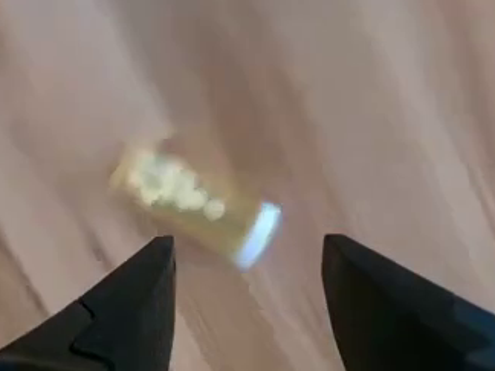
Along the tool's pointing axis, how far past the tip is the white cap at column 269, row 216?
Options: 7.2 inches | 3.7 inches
3.7 inches
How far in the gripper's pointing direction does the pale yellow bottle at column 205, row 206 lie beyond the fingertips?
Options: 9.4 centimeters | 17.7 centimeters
9.4 centimeters
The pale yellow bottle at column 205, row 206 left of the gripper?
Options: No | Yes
Yes
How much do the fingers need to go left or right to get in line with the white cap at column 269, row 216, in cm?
Right: 1.4 centimeters.
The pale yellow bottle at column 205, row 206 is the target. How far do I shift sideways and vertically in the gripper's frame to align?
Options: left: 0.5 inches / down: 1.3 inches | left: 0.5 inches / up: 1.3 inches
left: 0.5 inches / down: 1.3 inches
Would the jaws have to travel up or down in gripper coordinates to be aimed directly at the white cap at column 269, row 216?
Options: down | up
down
